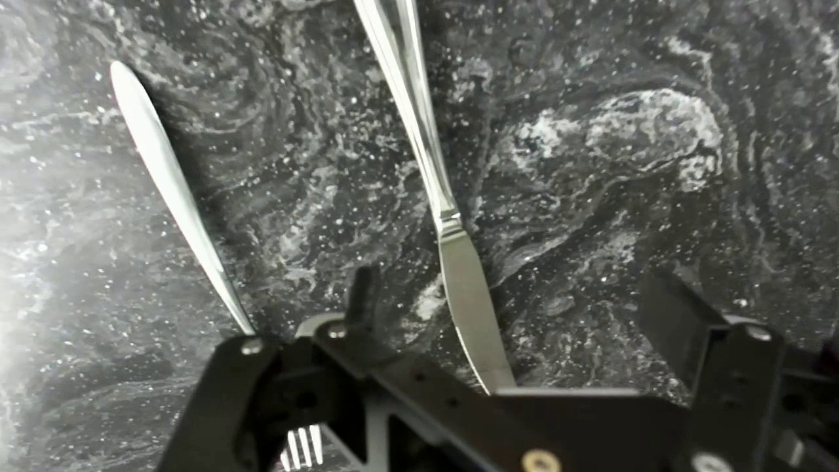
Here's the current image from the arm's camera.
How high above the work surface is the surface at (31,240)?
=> Its height is 0.0 cm.
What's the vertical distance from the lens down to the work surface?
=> It's 19.9 cm up.
